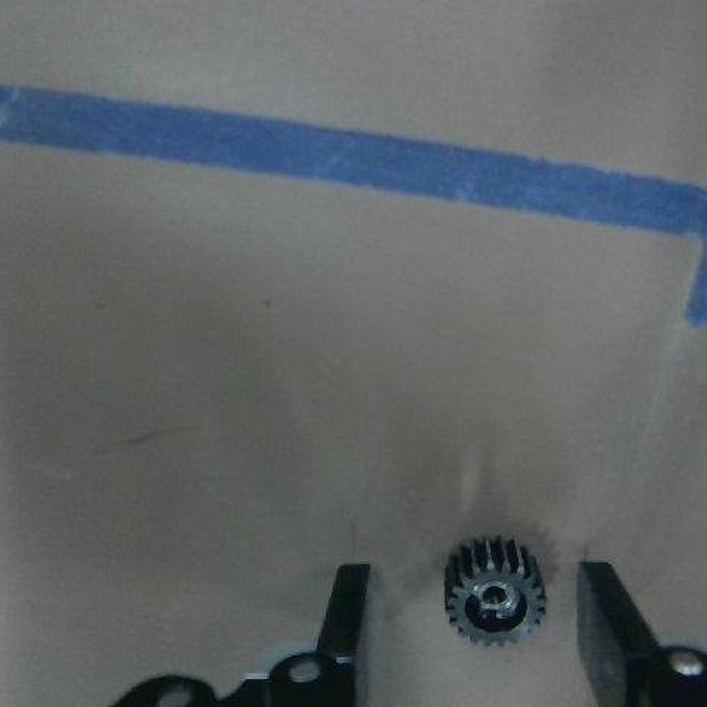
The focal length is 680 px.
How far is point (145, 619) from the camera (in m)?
0.16
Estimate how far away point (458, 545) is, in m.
0.15
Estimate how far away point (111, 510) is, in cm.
15.1
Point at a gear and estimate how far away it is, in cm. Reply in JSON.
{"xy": [497, 600], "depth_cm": 15.1}
